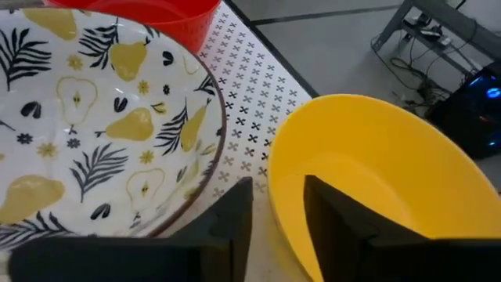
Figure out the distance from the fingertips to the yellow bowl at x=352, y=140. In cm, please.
7.5 cm.
